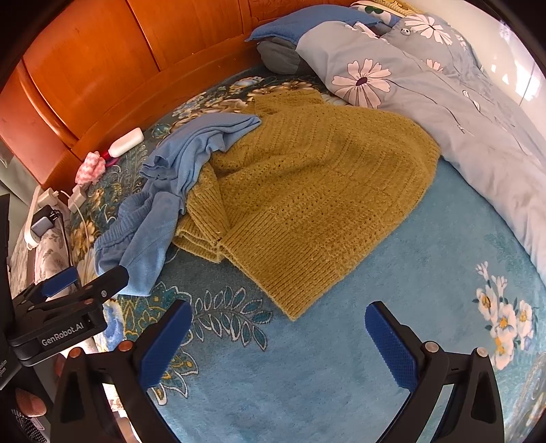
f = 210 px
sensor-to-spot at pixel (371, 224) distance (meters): 0.222
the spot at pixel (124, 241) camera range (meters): 0.212
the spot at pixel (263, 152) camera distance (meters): 0.292
